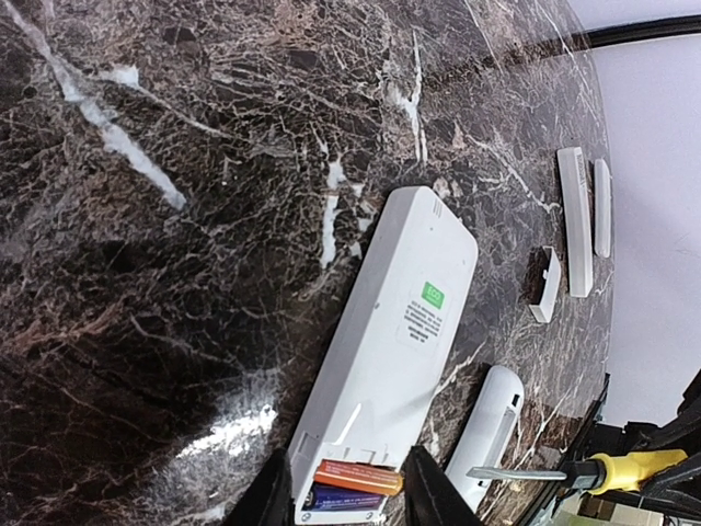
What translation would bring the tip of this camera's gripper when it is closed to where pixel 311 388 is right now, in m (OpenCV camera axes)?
(-0.013, -0.010, 0.037)

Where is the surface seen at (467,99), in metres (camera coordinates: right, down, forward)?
(0.073, -0.095, 0.195)

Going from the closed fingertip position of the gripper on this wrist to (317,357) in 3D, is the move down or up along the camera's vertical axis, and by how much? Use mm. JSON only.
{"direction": "up", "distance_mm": 21}

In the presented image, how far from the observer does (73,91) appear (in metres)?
0.07

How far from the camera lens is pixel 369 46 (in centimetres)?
14.3

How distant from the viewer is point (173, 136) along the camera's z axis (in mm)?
95

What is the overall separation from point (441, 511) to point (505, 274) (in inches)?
7.63

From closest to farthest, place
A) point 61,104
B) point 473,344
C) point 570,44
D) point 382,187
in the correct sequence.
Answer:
1. point 61,104
2. point 382,187
3. point 473,344
4. point 570,44

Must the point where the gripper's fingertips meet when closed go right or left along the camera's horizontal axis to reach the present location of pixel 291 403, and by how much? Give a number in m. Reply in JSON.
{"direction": "left", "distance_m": 0.020}

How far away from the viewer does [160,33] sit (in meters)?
0.09

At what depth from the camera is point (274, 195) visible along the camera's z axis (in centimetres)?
11.8

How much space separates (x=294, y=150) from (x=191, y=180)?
3.8 centimetres

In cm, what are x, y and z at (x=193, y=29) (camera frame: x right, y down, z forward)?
(-4.6, -7.3, 9.4)

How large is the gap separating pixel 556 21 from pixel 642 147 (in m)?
0.36

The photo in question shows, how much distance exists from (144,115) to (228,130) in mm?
27

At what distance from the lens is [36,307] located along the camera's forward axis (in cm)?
7.2

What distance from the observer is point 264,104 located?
0.11 m

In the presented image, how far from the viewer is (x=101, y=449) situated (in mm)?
82

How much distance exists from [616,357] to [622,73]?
0.59 m

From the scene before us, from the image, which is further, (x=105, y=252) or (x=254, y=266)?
(x=254, y=266)

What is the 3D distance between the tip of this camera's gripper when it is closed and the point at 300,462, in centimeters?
3.2

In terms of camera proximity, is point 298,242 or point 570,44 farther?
point 570,44

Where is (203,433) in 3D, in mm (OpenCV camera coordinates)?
(-43, 52, 103)

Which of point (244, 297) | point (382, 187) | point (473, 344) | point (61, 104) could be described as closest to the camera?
point (61, 104)

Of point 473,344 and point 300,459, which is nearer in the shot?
point 300,459

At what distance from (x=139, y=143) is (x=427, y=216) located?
4.05 inches

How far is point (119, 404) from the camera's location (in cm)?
8.6
